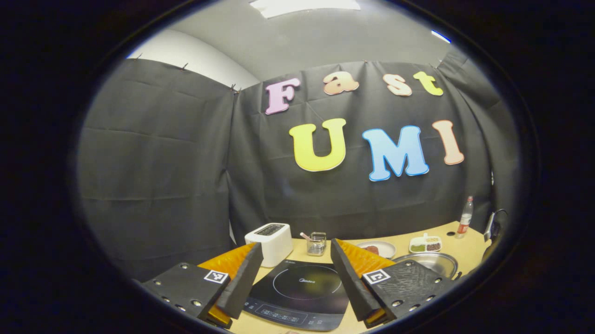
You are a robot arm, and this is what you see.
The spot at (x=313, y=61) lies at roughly 1.841 m from the camera.
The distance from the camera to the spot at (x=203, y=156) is 0.902 m.
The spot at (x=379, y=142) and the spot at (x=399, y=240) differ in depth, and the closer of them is the spot at (x=399, y=240).
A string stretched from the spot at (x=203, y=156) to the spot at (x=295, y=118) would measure 0.711 m.
